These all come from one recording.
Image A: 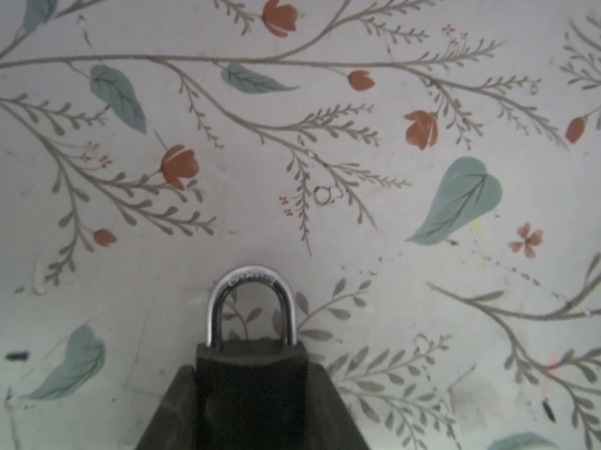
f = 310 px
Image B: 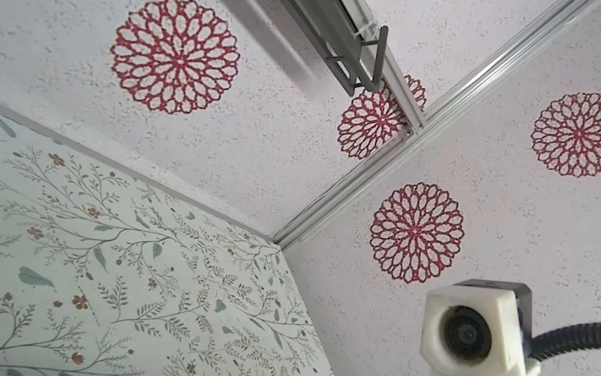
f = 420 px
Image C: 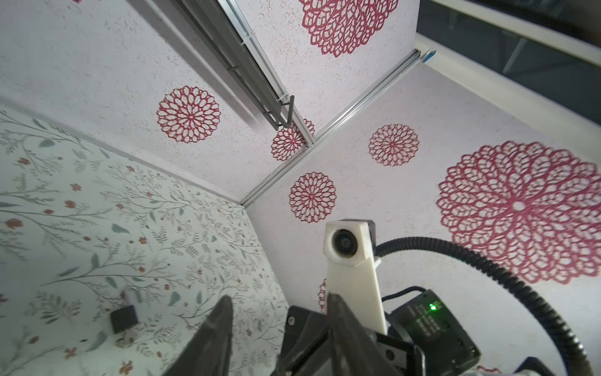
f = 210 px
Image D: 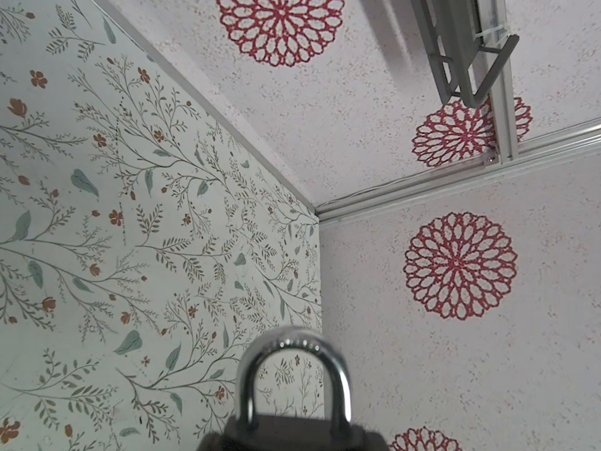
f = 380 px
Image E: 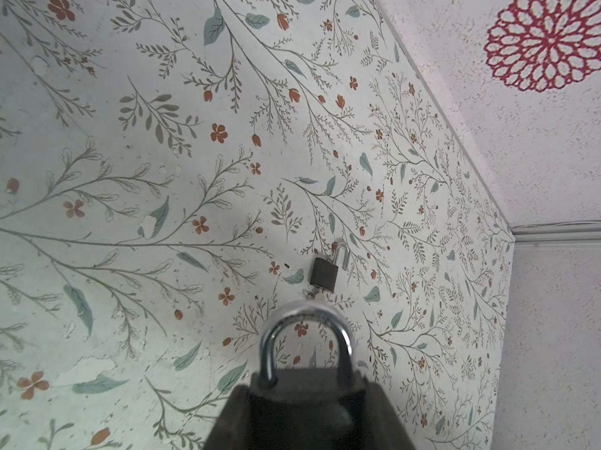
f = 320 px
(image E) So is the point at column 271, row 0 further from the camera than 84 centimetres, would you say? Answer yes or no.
No.
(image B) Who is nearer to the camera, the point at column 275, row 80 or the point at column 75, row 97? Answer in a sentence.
The point at column 275, row 80 and the point at column 75, row 97 differ in depth, and the closer of them is the point at column 75, row 97.
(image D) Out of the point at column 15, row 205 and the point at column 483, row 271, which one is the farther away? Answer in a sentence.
Between the point at column 483, row 271 and the point at column 15, row 205, the one that lies farther from the camera is the point at column 483, row 271.
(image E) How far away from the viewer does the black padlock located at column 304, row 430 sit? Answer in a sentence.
From where the picture was taken, the black padlock located at column 304, row 430 is about 8.4 centimetres away.
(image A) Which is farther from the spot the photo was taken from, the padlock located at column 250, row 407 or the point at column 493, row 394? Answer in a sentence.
Of the padlock located at column 250, row 407 and the point at column 493, row 394, the one with the larger depth is the point at column 493, row 394.
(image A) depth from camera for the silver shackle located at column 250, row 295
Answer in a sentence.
The silver shackle located at column 250, row 295 is at a depth of 9.9 centimetres.
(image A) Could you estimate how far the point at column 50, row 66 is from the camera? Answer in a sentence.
The depth of the point at column 50, row 66 is 8.1 centimetres.
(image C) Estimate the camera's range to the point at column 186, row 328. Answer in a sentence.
The depth of the point at column 186, row 328 is 38.7 centimetres.
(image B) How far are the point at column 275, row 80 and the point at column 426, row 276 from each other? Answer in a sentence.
The actual distance between the point at column 275, row 80 and the point at column 426, row 276 is close to 45.6 centimetres.
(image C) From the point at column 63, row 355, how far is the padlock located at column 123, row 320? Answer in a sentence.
The estimated distance from the padlock located at column 123, row 320 to the point at column 63, row 355 is 6.6 centimetres.
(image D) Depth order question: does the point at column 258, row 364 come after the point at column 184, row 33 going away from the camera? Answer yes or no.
No.
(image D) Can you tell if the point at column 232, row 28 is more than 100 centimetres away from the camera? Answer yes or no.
No.
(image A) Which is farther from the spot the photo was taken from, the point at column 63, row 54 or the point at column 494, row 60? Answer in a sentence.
Depth comparison of the point at column 63, row 54 and the point at column 494, row 60: the farther is the point at column 494, row 60.
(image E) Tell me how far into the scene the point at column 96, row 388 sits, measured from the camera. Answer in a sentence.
Along the camera's viewing axis, the point at column 96, row 388 is 22.0 centimetres out.
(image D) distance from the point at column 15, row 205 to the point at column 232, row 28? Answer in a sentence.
The point at column 15, row 205 and the point at column 232, row 28 sit about 36.3 centimetres from each other.
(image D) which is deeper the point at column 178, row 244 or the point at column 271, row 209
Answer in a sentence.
Between the point at column 271, row 209 and the point at column 178, row 244, the one that lies farther from the camera is the point at column 271, row 209.
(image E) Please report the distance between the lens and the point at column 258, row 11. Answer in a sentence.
Measured from the camera, the point at column 258, row 11 is 32.4 centimetres away.
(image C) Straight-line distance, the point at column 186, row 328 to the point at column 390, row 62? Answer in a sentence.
As the crow flies, the point at column 186, row 328 to the point at column 390, row 62 is 102.6 centimetres.
